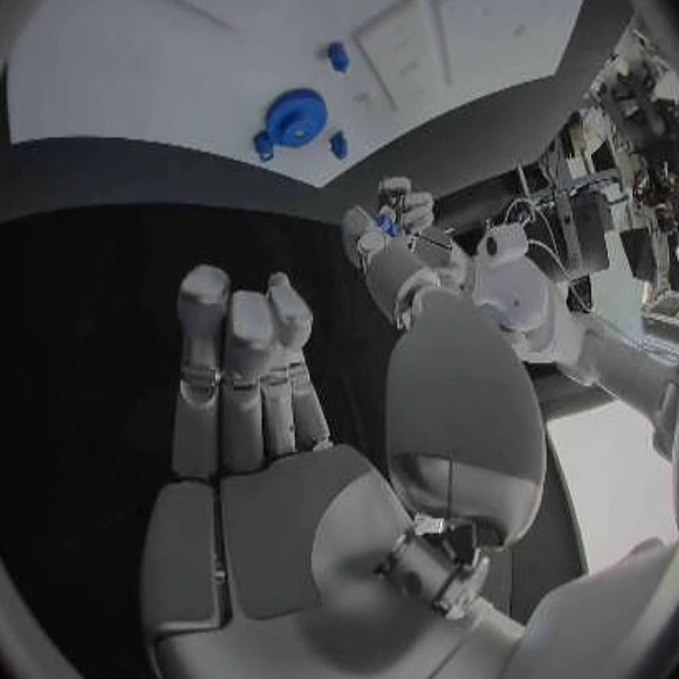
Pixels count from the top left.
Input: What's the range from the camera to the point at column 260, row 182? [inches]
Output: 11 inches
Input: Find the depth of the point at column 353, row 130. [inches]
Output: 9 inches
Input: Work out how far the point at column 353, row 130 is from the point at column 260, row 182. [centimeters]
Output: 14 centimeters
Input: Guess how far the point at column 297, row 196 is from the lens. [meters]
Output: 0.36 meters
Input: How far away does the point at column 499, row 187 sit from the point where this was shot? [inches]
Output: 43 inches
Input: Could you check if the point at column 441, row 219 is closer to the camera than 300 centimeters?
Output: yes
